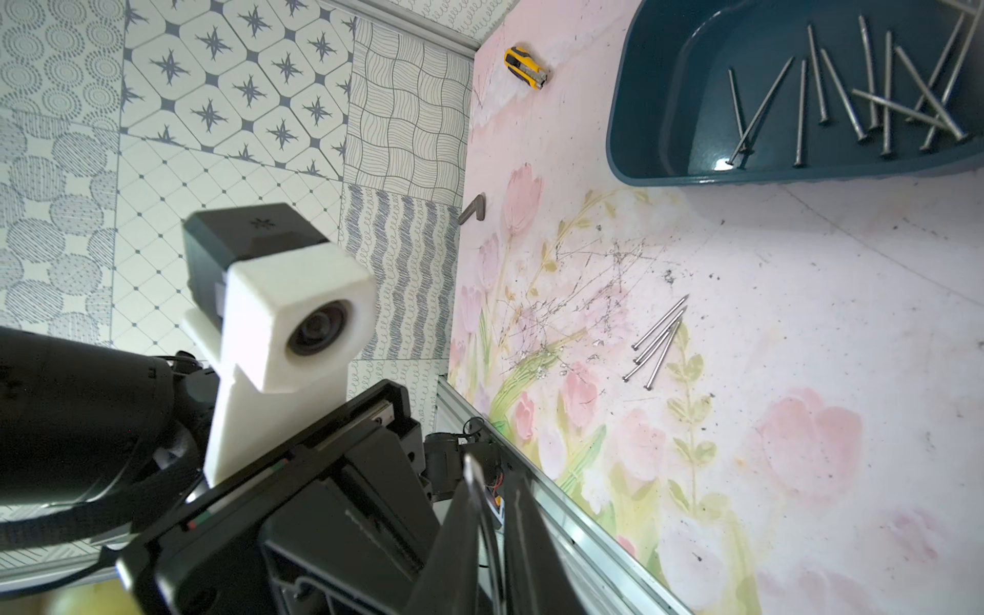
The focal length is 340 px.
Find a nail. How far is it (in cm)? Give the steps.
Pixel: (848, 107)
Opposite edges: (820, 51), (864, 140)
Size in the image = sqrt((864 - 820)^2 + (140 - 51)^2) = 99 px
True size ≈ 6.8 cm
Distance from the camera = focal length * true size / size in the image = 340 * 6.8 / 99 = 23.4 cm
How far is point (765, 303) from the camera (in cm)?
26.2
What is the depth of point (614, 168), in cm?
31.4
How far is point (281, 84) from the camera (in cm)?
65.4
